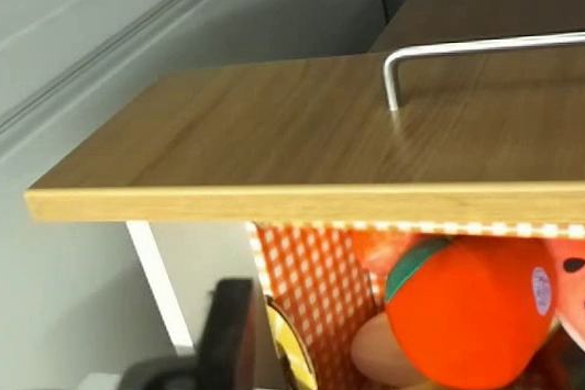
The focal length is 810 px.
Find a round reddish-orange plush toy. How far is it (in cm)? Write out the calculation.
Pixel: (472, 298)
Endpoints: (387, 314), (552, 314)
Size in the image = 552 - 387 = 165 px
Real size ≈ 7.5 cm
Depth = focal length * real size / size in the image = 810 * 7.5 / 165 = 36.8 cm
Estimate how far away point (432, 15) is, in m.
0.942
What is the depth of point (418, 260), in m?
0.373
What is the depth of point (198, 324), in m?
0.474
